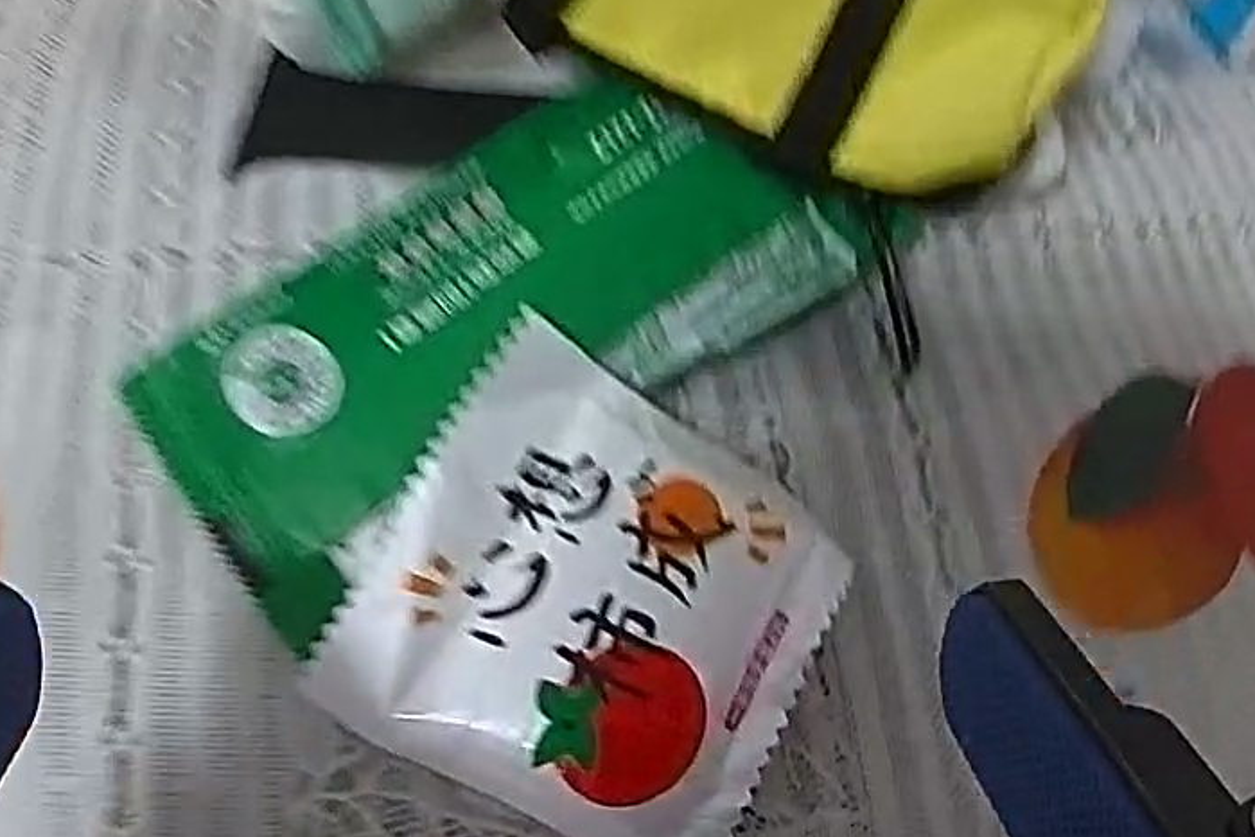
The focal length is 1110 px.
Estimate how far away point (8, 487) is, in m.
0.159
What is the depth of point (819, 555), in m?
0.149
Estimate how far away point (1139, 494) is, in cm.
16.6
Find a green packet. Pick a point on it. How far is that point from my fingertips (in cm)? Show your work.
Where the fingertips would meet: at (491, 563), depth ~ 13.1 cm
Green packet: at (605, 216), depth ~ 17.3 cm
Forward = object depth - fingertip depth = 17.3 - 13.1 = 4.2 cm
Right of the fingertips ~ 1.8 cm
Down from the fingertips ~ -4.4 cm
Total distance = sqrt(forward**2 + right**2 + down**2) = sqrt(4.2**2 + 1.8**2 + (-4.4)**2) = 6.3 cm
